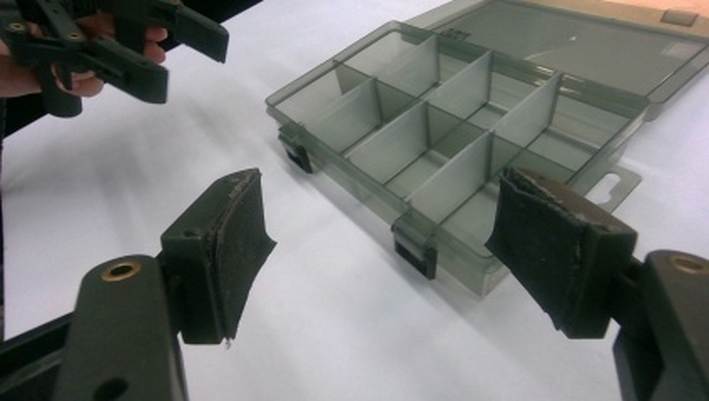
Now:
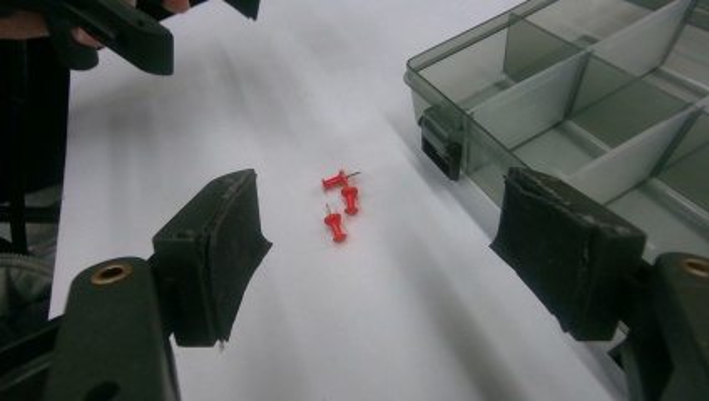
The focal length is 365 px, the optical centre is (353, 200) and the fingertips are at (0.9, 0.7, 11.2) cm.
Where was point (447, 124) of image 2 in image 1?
[291, 134]
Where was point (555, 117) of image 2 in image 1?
[375, 121]
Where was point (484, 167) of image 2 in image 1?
[328, 164]
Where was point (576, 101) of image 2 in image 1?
[384, 109]
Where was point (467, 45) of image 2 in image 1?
[308, 84]
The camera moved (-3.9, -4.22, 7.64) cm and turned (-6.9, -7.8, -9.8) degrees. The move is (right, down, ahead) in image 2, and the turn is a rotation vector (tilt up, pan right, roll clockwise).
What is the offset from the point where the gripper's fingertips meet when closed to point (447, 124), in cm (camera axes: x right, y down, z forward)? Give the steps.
In image 1: (291, 134)
Lens distortion: small
Without the rotation = (291, 134) rotated by (6.9, 7.8, 9.8) degrees = (356, 83)
Shift in x = 356 - 447 = -91 px
Pixels from centre = 356 - 353 = 3 px
Depth = (focal length · move right - pixels from centre · move ahead) / shift = (365 · (-3.9) - 3 · 7.64) / (-91) = (-1423.5 - 22.92) / (-91) = -1446.42 / (-91) = 15.9 cm
Right of the camera = (x - centre x) · depth / focal length = (447 - 353) · 15.9 / 365 = 4.1 cm
Down from the camera = (y - centre y) · depth / focal length = (124 - 200) · 15.9 / 365 = -3.3 cm
From the fingertips = (right, down, depth) - fingertips = (4.1, -3.3, 15.9) - (0.9, 0.7, 11.2) = (3.2, -4.0, 4.7) cm
Is that point where the fingertips would close? no
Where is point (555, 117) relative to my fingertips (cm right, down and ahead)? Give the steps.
In image 1: (375, 121)
Lens distortion: small
Without the rotation = (375, 121) rotated by (6.9, 7.8, 9.8) degrees = (445, 81)
Shift in x = 445 - 555 = -110 px
Pixels from centre = 445 - 353 = 92 px
Depth = (focal length · move right - pixels from centre · move ahead) / shift = (365 · (-3.9) - 92 · 7.64) / (-110) = (-1423.5 - 702.88) / (-110) = -2126.38 / (-110) = 19.3 cm
Right of the camera = (x - centre x) · depth / focal length = (555 - 353) · 19.3 / 365 = 10.7 cm
Down from the camera = (y - centre y) · depth / focal length = (117 - 200) · 19.3 / 365 = -4.4 cm
From the fingertips = (right, down, depth) - fingertips = (10.7, -4.4, 19.3) - (0.9, 0.7, 11.2) = (9.8, -5.1, 8.1) cm
Is that point where the fingertips would close? no
